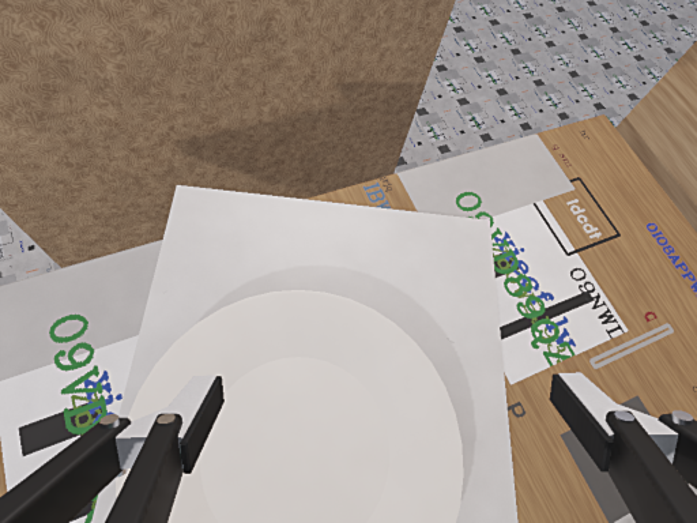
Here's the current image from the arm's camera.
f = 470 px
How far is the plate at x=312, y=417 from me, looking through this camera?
34.0 centimeters.
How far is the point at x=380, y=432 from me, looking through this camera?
34.1 centimeters.
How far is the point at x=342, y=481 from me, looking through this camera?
32.4 centimeters.
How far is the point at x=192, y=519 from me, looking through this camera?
30.0 centimeters.
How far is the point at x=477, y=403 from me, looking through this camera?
36.3 centimeters.
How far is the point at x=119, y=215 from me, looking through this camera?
84.4 centimeters.
